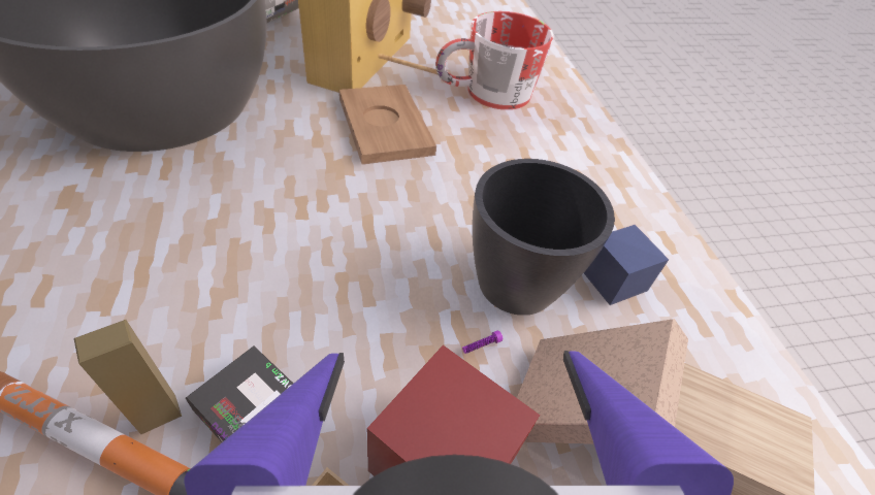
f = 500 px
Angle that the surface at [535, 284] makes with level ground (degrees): 81
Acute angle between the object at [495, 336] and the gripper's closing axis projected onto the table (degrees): 28
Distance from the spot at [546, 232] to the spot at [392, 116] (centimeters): 20.4
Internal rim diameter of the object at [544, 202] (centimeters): 7.7
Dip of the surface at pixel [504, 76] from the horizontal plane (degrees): 84
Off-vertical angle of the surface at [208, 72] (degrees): 8
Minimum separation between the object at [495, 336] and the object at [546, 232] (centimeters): 1.8
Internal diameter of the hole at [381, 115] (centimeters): 3.4
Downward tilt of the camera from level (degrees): 48
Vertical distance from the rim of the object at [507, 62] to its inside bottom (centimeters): 6.6
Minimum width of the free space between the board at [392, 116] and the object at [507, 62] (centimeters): 3.3
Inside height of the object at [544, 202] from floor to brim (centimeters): 7.8
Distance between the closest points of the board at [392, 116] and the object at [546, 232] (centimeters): 11.9
